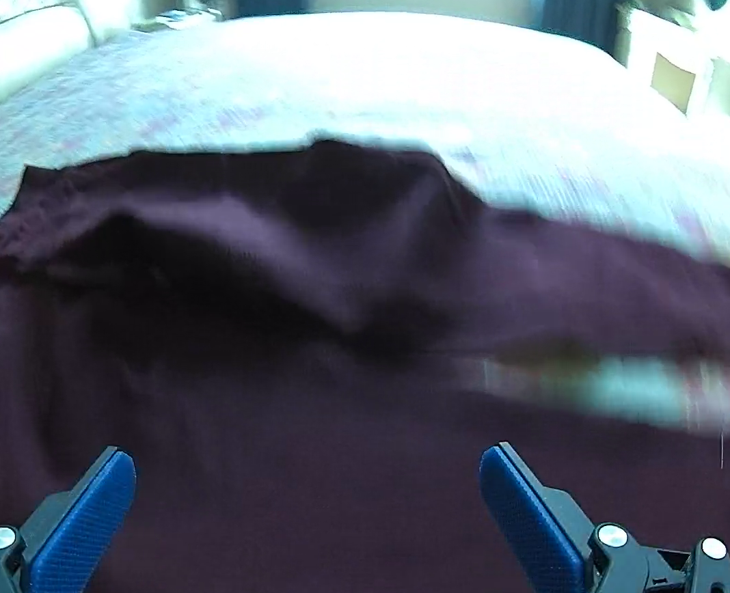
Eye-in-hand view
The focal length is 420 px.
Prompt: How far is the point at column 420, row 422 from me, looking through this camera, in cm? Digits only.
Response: 20.7

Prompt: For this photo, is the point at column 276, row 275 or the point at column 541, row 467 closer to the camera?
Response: point at column 541, row 467

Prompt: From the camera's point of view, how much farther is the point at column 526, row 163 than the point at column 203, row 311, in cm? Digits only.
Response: 19.2

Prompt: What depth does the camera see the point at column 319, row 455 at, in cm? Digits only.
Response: 19.1

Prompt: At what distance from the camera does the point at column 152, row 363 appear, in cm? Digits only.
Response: 21.4

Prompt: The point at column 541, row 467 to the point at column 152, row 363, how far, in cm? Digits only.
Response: 22.2

